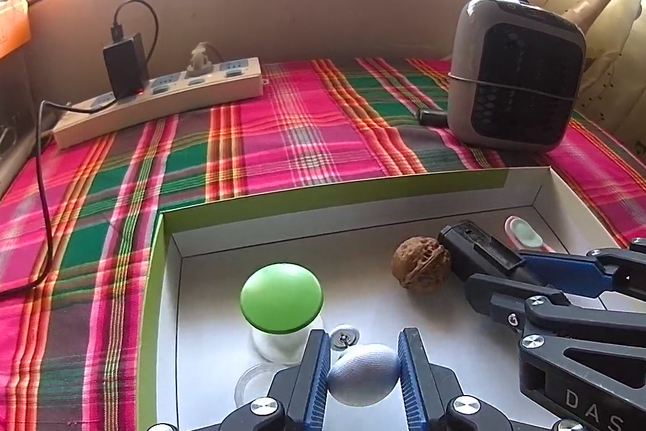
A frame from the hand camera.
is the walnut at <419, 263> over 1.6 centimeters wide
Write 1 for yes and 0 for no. 1
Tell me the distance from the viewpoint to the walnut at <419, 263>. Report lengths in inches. 6.2
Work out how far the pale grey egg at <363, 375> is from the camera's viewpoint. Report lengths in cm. 10.2
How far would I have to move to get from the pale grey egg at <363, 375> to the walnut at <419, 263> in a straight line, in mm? 70
